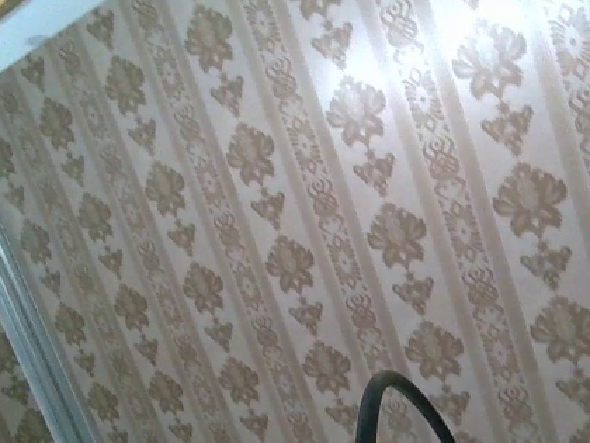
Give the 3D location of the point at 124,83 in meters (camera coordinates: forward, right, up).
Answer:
(0.717, -0.209, 0.169)

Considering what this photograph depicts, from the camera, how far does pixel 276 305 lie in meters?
0.676

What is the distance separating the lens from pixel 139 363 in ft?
2.697

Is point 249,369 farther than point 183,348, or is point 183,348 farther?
point 183,348

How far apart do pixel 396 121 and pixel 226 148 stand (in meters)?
0.212

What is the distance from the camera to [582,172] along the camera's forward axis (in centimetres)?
47.1

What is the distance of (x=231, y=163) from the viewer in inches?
26.11

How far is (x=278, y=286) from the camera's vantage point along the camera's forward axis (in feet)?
2.189

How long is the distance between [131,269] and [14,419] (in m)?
0.319

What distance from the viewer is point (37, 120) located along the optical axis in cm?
80.8

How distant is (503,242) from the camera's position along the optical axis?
0.519 m

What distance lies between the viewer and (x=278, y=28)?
1.955 ft

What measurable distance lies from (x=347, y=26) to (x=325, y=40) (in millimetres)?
28

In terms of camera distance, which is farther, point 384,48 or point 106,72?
point 106,72

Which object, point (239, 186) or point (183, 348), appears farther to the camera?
point (183, 348)

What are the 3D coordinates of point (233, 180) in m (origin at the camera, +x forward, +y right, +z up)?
(0.667, -0.071, 0.047)

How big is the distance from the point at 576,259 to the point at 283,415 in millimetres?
418

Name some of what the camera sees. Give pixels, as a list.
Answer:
- black strand (385, 379)
